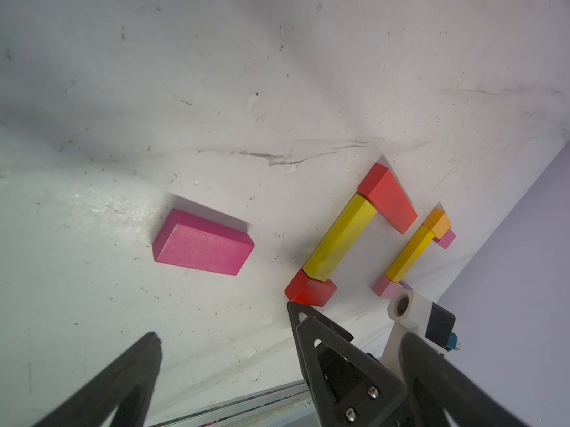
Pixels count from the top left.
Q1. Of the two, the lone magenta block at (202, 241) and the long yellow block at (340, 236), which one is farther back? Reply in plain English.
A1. That's the long yellow block.

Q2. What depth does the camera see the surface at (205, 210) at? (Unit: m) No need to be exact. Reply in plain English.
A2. The depth is 0.16 m.

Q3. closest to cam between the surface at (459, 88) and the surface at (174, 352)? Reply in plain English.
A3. The surface at (174, 352) is closest.

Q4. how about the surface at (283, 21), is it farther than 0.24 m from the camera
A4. Nope

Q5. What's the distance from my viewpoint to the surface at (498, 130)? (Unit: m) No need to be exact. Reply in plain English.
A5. Around 0.34 m.

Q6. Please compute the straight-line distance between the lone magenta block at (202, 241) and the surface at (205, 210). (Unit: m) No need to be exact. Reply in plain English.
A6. I'd say 0.02 m.

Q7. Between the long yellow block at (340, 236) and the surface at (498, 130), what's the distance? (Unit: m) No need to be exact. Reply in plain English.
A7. About 0.30 m apart.

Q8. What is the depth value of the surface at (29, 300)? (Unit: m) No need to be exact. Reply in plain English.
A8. It's roughly 0.13 m from the lens.

